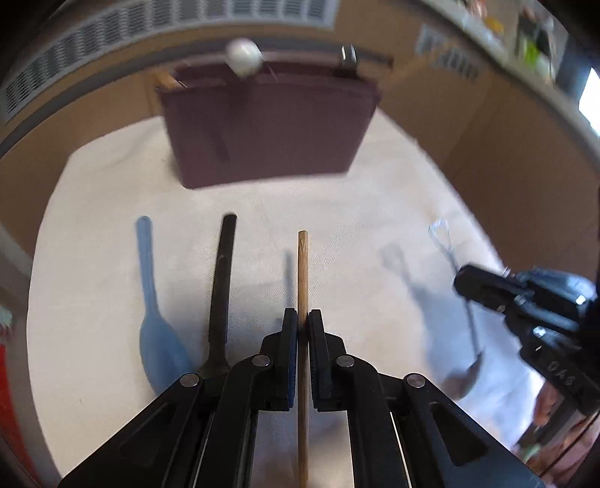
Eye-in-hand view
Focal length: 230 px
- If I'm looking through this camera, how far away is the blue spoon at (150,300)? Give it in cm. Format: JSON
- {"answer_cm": 14.0}
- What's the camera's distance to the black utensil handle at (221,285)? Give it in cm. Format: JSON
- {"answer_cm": 15.4}
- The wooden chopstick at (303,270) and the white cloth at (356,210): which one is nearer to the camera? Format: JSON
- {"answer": "wooden chopstick"}
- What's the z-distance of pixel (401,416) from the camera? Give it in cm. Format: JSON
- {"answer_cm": 6.0}
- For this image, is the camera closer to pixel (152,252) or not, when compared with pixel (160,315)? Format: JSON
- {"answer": false}
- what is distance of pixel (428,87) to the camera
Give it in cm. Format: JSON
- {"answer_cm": 37.7}
